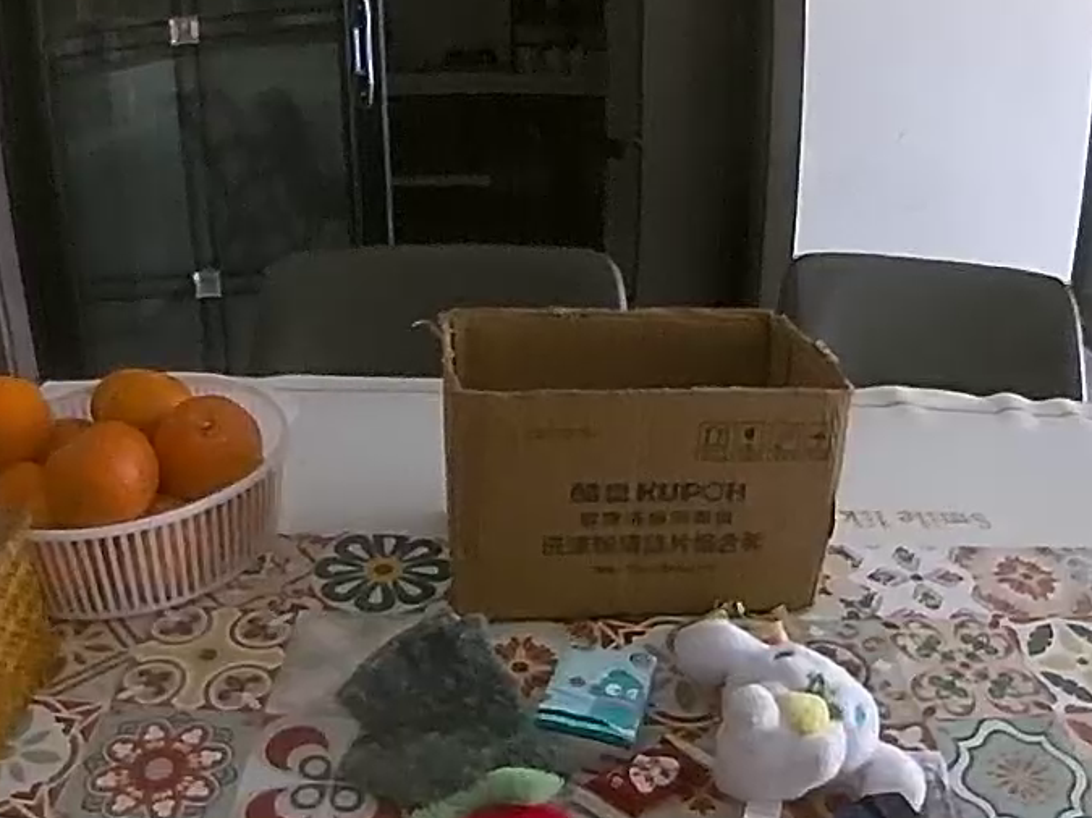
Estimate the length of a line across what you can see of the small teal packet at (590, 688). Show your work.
True size ≈ 5.0 cm
Edges: (551, 679), (645, 701)
Size in pixels = √((645 - 551)² + (701 - 679)²) = 97 px
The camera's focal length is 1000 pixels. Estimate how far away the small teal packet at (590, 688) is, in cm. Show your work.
Depth = focal length × true size / size in pixels = 1000 × 5.0 / 97 = 51.5 cm
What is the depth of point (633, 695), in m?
0.497
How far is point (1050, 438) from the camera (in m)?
0.806
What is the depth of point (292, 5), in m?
1.608
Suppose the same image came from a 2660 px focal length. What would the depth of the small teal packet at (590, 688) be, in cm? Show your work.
Depth = focal length × true size / size in pixels = 2660 × 5.0 / 97 = 137.1 cm
